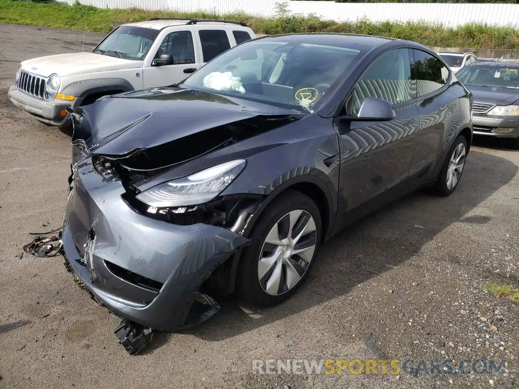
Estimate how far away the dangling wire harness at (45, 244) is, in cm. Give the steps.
Edges: (22, 247), (62, 247)
Actual size: about 33.0 cm
Apparent size = 62 - 22 = 40 px
Focal length: about 430 px
Distance = focal length * actual size / apparent size = 430 * 33.0 / 40 = 354.8 cm
